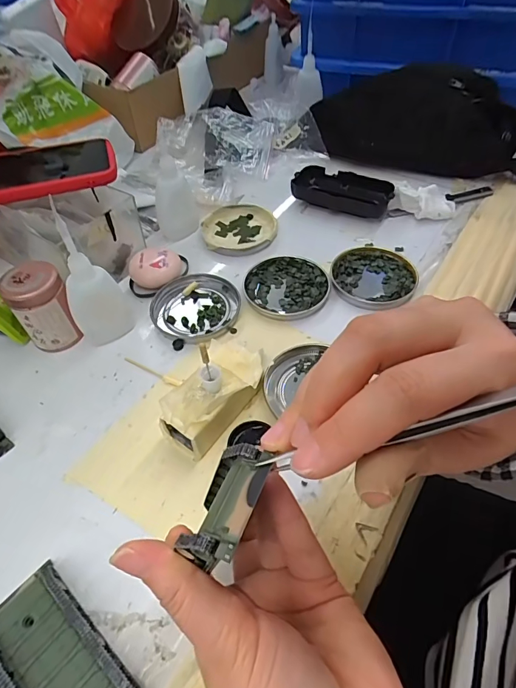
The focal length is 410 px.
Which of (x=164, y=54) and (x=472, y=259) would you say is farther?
(x=164, y=54)

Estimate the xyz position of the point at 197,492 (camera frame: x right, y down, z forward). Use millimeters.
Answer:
(-40, 99, 276)

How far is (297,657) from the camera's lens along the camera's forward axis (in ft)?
0.485

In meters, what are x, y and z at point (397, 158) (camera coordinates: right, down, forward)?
(0.175, -0.234, 0.521)

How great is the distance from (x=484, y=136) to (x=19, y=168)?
563 millimetres

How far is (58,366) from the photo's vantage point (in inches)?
13.64

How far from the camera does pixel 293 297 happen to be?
384 mm

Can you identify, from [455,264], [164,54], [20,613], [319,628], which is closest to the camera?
[319,628]

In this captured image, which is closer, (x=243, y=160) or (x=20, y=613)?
(x=20, y=613)

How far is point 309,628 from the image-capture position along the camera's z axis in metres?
0.178

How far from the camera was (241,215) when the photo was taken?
0.470 metres

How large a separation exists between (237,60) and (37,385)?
2.069 feet

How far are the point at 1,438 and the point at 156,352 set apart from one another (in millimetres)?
128

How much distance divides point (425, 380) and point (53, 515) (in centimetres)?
25.2

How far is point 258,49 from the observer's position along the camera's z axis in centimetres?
68.7

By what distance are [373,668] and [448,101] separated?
51.4 cm

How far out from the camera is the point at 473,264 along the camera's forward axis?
39.5 cm

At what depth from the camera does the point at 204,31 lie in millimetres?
617

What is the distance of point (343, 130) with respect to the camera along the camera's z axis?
1.710ft

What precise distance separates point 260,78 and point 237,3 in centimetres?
13.0

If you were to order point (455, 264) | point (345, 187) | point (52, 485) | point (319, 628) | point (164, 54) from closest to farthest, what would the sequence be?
point (319, 628) < point (52, 485) < point (455, 264) < point (345, 187) < point (164, 54)

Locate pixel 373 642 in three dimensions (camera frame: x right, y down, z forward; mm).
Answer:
(47, 122, 169)

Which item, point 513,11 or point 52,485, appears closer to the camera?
point 52,485
